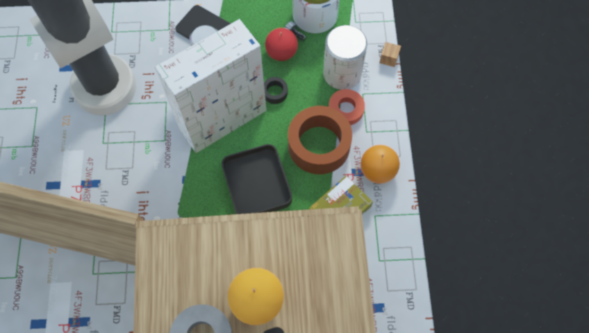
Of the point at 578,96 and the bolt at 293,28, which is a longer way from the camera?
point at 578,96
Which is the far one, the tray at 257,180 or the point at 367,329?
tray at 257,180
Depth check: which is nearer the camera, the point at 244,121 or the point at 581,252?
point at 244,121
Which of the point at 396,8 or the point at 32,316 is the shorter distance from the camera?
point at 32,316
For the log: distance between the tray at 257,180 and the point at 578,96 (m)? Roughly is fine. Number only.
1.3
